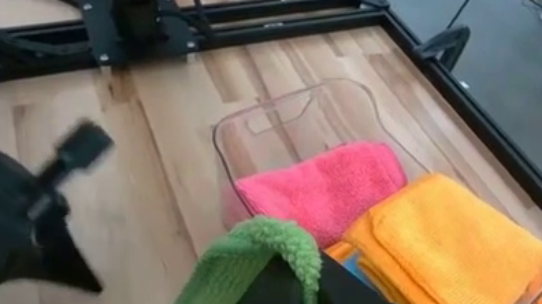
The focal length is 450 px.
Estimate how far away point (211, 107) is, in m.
0.538
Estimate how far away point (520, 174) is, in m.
0.535
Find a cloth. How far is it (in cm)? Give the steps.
Position in the image: (452, 262)
Edge pixels: (373, 207), (513, 303)
Apparent size = sqrt((513 - 373)**2 + (303 - 207)**2) = 170 px
Physical size ~ 10.6 cm
Distance = focal length * physical size / apparent size = 450 * 10.6 / 170 = 28.1 cm
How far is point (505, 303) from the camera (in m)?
0.279
